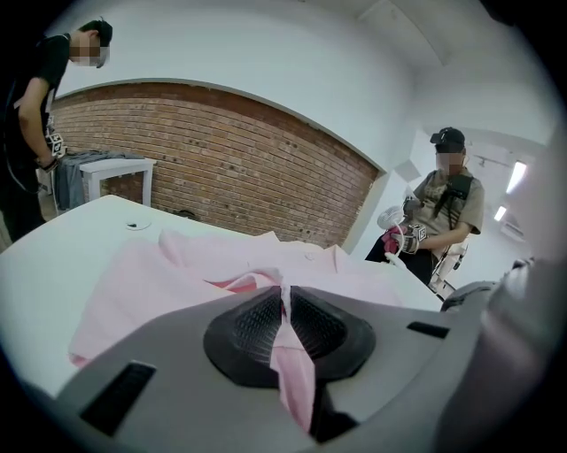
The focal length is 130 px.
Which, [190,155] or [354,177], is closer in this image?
[190,155]

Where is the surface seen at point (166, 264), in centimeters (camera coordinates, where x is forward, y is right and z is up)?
(15.0, -16.8, -6.3)

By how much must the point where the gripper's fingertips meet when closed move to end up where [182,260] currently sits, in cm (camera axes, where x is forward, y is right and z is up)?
(5.9, -16.2, -0.6)

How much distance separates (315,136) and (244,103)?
68.1cm

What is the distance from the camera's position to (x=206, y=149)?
0.937 metres

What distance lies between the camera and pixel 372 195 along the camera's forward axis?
1.435 meters

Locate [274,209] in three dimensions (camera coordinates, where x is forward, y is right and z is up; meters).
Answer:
(1.296, -0.100, 0.117)

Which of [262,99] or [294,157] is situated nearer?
[262,99]

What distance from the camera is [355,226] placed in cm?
158.7

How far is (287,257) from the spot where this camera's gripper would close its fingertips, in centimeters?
18.1

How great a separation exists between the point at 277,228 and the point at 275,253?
1128 mm

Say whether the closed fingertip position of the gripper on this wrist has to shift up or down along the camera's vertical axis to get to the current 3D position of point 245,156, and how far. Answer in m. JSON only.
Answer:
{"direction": "up", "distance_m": 0.603}

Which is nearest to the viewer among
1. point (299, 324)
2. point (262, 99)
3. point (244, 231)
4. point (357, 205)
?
point (299, 324)

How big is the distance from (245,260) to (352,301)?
0.558 ft

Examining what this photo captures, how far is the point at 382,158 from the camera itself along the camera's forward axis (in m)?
1.191

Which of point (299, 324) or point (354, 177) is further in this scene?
point (354, 177)

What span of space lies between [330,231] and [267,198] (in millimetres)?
878

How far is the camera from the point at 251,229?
1.329 meters

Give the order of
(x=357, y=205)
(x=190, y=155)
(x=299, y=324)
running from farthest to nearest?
(x=357, y=205) > (x=190, y=155) > (x=299, y=324)

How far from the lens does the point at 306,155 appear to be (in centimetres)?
115.4

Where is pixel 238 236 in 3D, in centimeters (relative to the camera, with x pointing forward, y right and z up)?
(28.5, -10.1, -3.4)

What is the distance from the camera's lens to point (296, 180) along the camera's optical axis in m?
1.229

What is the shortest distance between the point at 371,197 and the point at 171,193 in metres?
2.123

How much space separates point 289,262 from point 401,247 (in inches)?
24.29

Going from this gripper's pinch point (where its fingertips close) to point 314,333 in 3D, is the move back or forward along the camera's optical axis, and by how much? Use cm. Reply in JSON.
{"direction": "back", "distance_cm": 3.7}

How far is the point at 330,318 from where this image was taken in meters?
0.063

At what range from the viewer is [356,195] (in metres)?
1.460
